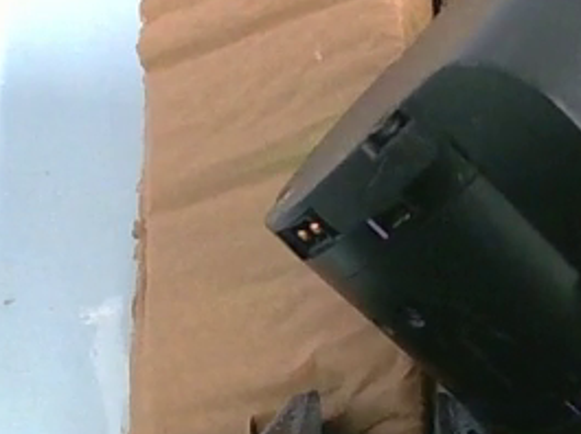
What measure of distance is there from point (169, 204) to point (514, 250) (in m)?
0.083

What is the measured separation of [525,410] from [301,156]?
0.223 feet

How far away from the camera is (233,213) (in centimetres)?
16.7

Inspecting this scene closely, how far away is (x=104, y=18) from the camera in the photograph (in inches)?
15.44

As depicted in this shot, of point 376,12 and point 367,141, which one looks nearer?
point 367,141

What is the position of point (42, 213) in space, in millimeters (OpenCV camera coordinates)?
(-94, -1, 346)

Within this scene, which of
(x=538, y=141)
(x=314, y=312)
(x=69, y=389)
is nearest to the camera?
(x=538, y=141)

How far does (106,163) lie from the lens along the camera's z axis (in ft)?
1.185

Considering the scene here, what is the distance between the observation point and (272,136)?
16.9cm

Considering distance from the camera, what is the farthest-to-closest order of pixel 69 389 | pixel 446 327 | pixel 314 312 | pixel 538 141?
1. pixel 69 389
2. pixel 314 312
3. pixel 446 327
4. pixel 538 141

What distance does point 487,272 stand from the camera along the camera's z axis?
11.0 cm

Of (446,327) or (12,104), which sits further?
(12,104)

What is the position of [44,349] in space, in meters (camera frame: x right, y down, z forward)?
(-0.088, 0.048, 0.321)

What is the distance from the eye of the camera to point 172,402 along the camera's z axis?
160mm

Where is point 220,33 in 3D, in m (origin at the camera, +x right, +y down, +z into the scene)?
(-0.014, -0.036, 0.180)

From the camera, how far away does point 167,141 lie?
17.7cm

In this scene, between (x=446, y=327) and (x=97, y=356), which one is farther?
(x=97, y=356)

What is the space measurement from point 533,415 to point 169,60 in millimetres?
105

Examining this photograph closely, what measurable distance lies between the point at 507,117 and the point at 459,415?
0.167 ft

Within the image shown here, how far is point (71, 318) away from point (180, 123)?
17.0 centimetres

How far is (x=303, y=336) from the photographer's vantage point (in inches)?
6.05

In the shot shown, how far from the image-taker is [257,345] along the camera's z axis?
0.157m
